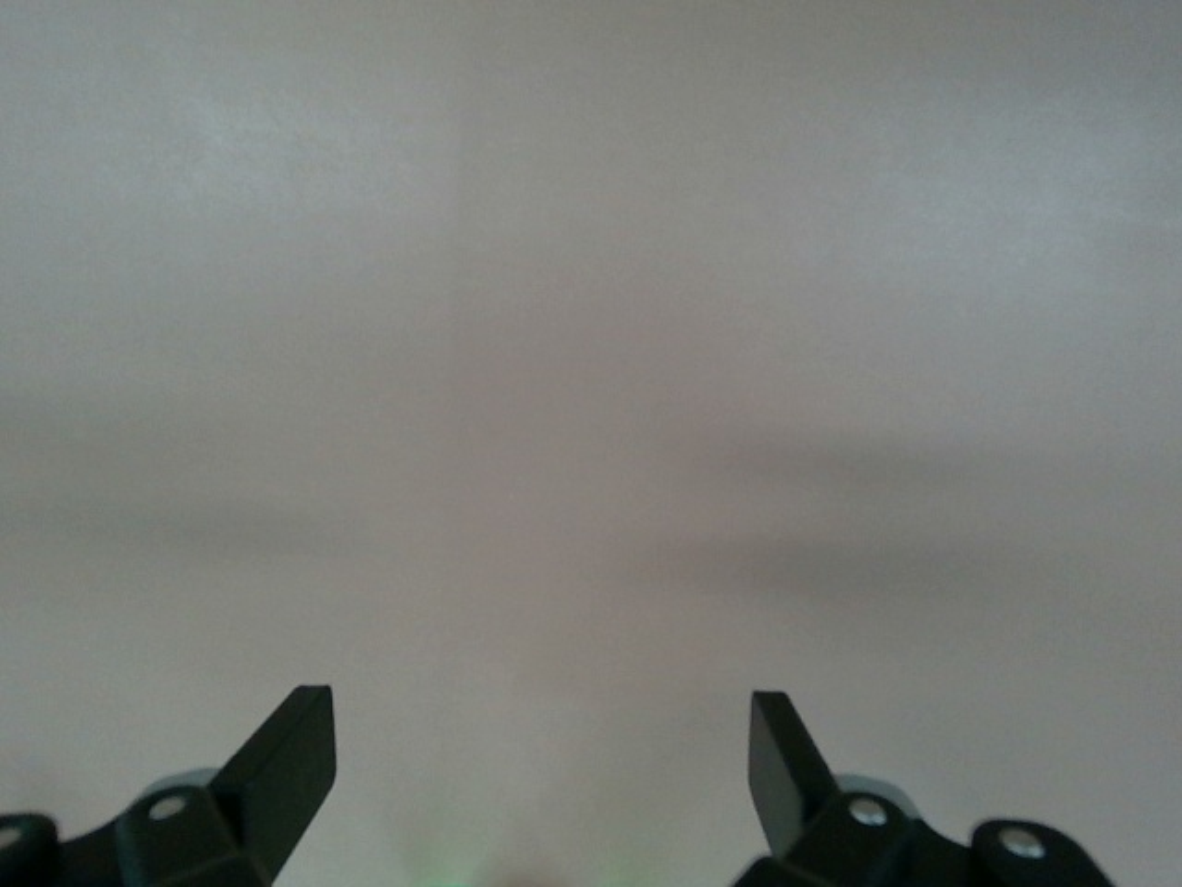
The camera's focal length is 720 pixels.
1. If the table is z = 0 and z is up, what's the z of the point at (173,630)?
0.0 centimetres.
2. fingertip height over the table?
38.4 centimetres.
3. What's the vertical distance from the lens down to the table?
52.9 centimetres.
